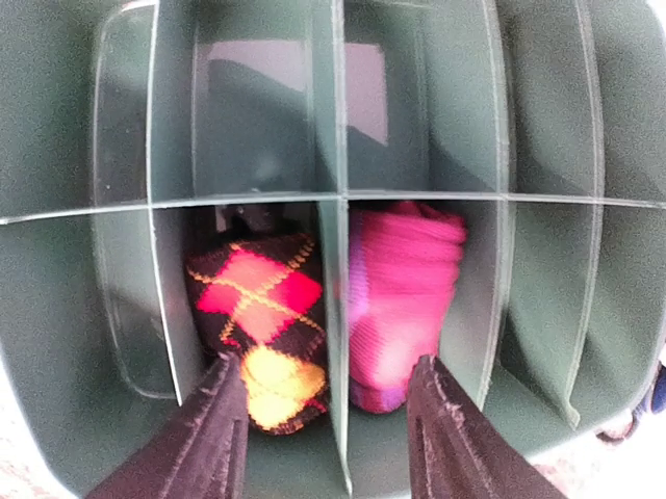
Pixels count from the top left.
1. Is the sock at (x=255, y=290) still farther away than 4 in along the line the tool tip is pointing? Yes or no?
no
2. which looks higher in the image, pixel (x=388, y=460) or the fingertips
The fingertips are higher in the image.
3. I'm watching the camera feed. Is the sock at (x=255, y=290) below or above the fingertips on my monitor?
The sock at (x=255, y=290) appears above the fingertips in the picture.
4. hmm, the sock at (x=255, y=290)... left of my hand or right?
Should be left.
